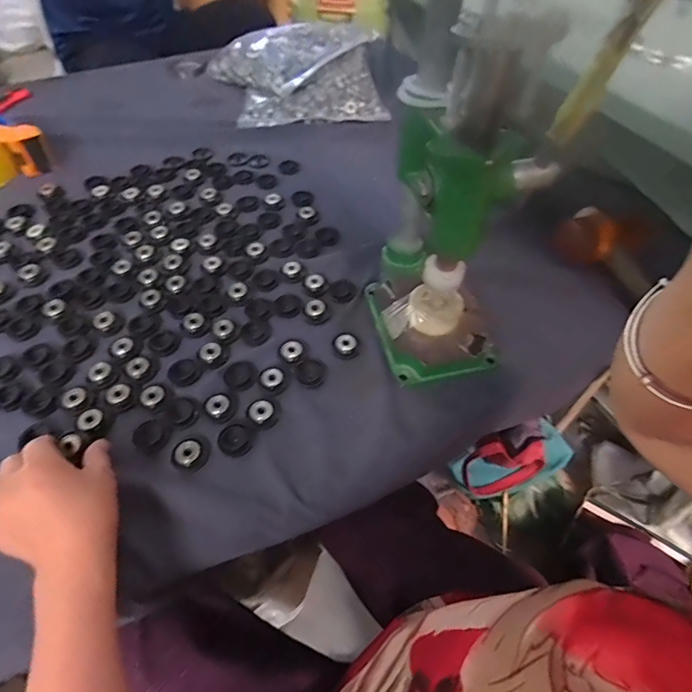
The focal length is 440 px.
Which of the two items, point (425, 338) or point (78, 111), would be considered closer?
point (425, 338)

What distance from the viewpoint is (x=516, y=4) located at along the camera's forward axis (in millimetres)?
707

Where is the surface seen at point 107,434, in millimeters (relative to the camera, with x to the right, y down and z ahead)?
(-229, 85, 421)

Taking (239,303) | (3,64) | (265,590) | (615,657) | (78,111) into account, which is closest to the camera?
(615,657)

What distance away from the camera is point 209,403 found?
0.441 m

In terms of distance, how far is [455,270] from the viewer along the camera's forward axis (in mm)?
420

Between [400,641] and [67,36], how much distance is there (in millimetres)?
1486

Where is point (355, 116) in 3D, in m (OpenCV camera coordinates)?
(0.016, -0.393, 0.750)

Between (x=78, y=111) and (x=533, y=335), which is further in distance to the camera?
(x=78, y=111)

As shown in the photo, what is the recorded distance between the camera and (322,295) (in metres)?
0.537

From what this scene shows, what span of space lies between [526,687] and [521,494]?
0.647 m

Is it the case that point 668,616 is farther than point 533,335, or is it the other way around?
point 533,335

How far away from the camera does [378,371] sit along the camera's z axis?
1.544 ft

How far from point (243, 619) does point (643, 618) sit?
0.357 metres

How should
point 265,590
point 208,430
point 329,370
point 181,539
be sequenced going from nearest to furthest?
point 181,539 → point 208,430 → point 329,370 → point 265,590

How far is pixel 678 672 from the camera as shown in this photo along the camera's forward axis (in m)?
0.200

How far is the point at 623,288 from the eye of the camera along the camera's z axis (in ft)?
1.754

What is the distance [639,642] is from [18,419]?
517 millimetres

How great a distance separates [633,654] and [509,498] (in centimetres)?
60.5

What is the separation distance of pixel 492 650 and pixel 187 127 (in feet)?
2.958

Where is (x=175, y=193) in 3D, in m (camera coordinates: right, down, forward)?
(-0.253, -0.225, 0.649)

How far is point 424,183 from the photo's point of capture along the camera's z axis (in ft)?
1.212

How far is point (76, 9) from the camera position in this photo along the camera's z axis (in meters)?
1.051
